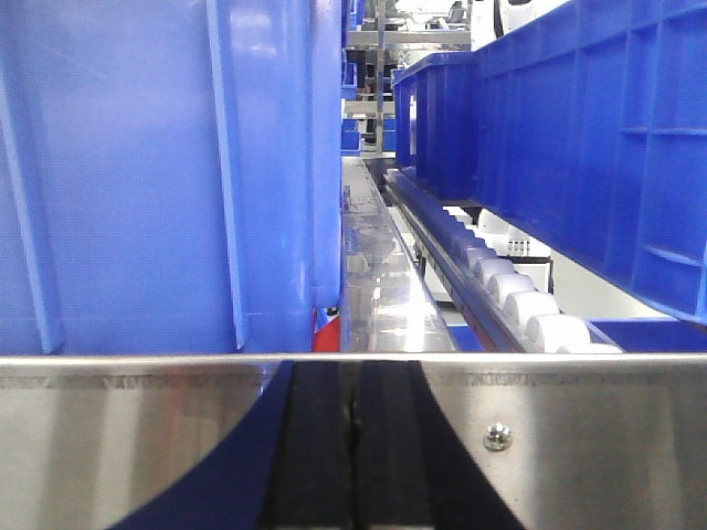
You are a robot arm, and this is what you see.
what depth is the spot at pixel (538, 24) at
38.8 centimeters.
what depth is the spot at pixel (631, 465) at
19.5 centimeters.
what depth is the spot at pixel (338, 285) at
25.3 centimeters.
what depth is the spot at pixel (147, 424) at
19.8 centimeters.
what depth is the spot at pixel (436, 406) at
9.1 centimeters.
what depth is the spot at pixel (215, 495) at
6.9 centimeters.
